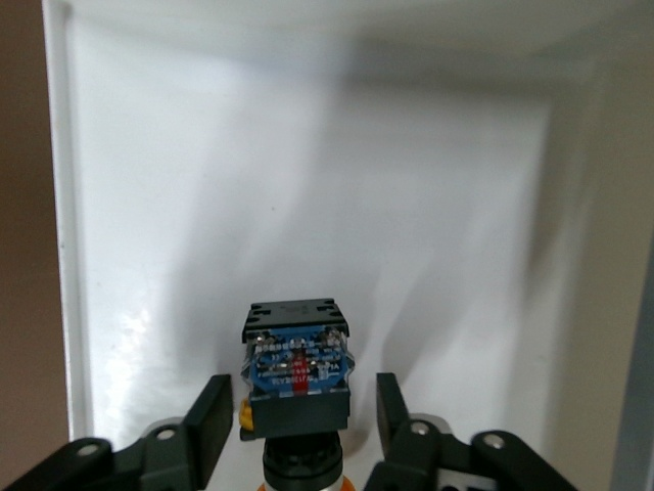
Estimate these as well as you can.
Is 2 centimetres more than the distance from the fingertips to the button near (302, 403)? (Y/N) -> N
